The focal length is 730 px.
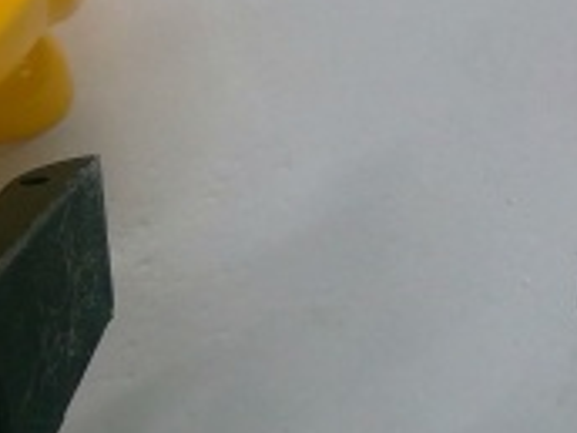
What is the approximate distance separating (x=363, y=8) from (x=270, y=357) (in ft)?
0.34

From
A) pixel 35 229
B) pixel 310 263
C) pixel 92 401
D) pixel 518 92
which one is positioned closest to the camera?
pixel 35 229

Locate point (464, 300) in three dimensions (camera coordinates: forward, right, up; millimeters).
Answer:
(165, 40, -19)

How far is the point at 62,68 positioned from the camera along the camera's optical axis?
167mm

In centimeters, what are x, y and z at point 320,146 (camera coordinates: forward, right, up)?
(17.8, 0.8, 1.7)

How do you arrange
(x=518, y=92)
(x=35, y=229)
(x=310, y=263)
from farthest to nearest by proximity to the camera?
(x=518, y=92) → (x=310, y=263) → (x=35, y=229)

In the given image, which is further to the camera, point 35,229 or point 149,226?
point 149,226

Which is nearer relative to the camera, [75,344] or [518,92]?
[75,344]

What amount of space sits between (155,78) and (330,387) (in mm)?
85

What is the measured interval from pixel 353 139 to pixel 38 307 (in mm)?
109

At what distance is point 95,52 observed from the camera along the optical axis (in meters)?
0.18

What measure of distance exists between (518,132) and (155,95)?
93 mm

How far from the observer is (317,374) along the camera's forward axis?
152 mm

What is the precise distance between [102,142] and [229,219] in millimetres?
35

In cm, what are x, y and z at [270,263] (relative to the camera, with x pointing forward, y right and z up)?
(16.2, -0.4, -1.0)

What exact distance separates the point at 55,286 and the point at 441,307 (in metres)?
0.10

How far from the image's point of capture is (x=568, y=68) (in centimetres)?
20.4

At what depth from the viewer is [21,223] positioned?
0.285 feet

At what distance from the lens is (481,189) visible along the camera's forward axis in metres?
0.18

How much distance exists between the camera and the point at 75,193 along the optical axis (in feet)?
0.32

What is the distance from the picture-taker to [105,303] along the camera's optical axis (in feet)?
0.36

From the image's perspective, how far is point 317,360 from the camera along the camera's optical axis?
153 mm

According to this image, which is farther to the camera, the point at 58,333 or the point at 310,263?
the point at 310,263
